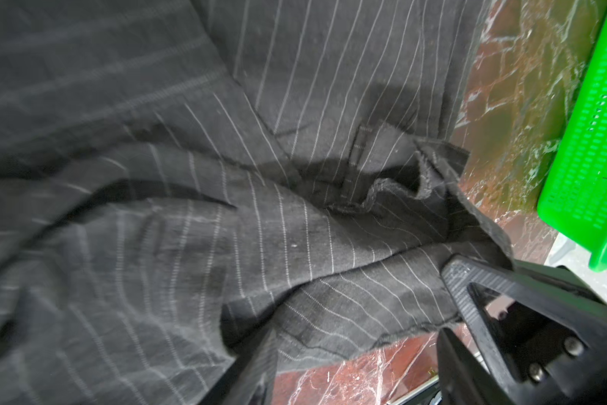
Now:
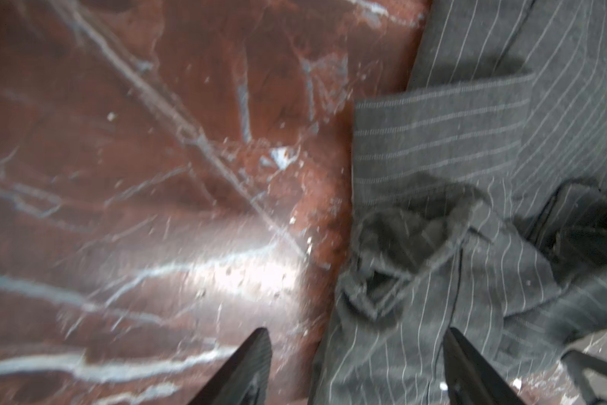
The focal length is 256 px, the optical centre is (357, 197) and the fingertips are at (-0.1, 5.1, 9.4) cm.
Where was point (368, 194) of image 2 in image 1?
out of view
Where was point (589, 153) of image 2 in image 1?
[382, 59]
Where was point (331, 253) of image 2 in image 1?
out of view
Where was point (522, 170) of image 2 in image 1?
[266, 89]
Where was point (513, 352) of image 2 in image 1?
[304, 339]
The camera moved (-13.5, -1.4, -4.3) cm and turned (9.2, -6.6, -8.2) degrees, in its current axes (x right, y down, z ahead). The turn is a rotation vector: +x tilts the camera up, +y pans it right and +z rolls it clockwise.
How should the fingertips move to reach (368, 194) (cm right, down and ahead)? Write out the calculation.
Match in image 1: out of view, so can't triangulate
Depth: about 13.4 cm
Right of the camera = (x - centre x) * depth / focal length = (368 - 357) * 13.4 / 256 = 0.6 cm
Down from the camera = (y - centre y) * depth / focal length = (194 - 197) * 13.4 / 256 = -0.2 cm
Offset = (right, down, depth) - fingertips = (0.6, -0.2, 13.4) - (-0.1, 5.1, 9.4) = (0.7, -5.3, 4.0) cm
Between the fingers? no
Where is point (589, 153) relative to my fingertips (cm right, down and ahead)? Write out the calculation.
Match in image 1: (382, 59)
Lens distortion: small
Without the rotation = (382, 59) rotated by (-9.2, 6.6, 8.2) degrees = (425, 112)
Disparity in x = 425 - 589 = -164 px
Pixels from centre = 425 - 357 = 68 px
Depth = (focal length * move right - pixels from centre * move ahead) / disparity = (256 * (-13.5) - 68 * (-4.3)) / (-164) = (-3456 - (-292.4)) / (-164) = -3163.6 / (-164) = 19.3 cm
Right of the camera: about 17.6 cm
Down from the camera: about -3.1 cm
Offset = (right, down, depth) - fingertips = (17.6, -3.1, 19.3) - (-0.1, 5.1, 9.4) = (17.7, -8.2, 9.9) cm
Between the fingers? no
